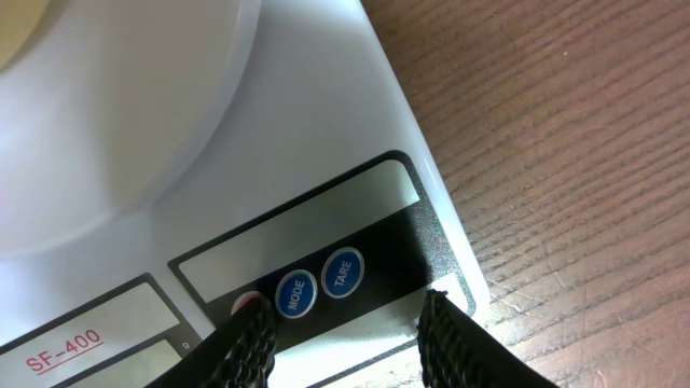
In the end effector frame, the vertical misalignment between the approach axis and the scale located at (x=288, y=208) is 3.0cm up.
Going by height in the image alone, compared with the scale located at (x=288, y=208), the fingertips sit lower.
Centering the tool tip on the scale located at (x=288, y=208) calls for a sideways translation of 1.4cm to the left.
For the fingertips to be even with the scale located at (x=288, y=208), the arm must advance 0.8cm.
